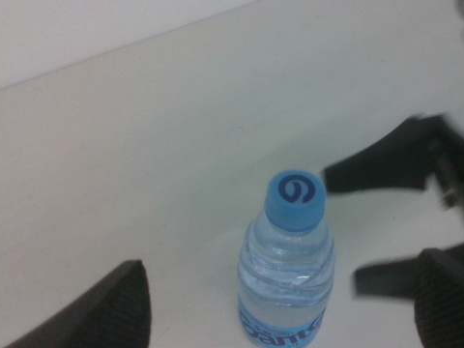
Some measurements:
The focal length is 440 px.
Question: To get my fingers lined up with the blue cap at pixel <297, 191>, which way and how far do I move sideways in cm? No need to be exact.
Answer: 1 right

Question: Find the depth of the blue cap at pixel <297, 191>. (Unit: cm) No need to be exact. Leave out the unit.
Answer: 23

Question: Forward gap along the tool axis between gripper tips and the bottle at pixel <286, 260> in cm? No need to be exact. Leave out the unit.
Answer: 12

